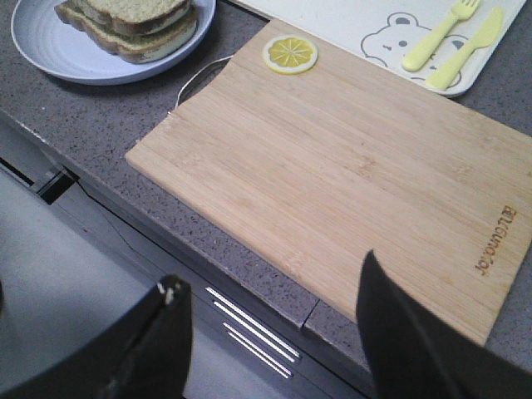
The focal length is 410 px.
Question: To put the yellow lemon on the opposite side of the sandwich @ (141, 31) in the camera's view, should it be moved left or right?
Answer: Left

Question: If the image were rotated 180 degrees in its own plane, which side of the yellow lemon would the sandwich be on, left or right?
Answer: Right

